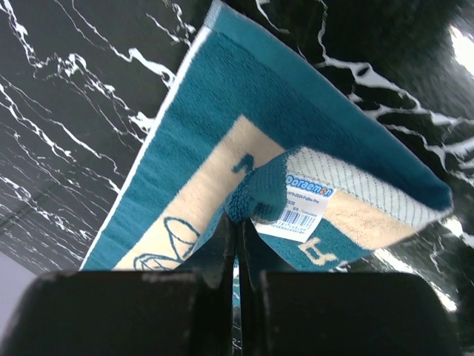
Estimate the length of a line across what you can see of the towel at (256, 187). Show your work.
True span: about 20.3 cm
Opposite edges: (149, 134), (378, 248)
Span in pixels = sqrt((378 - 149)^2 + (248 - 134)^2) = 256 px
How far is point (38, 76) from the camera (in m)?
0.262
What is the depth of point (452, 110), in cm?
14.7
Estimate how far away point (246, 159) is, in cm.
22.2
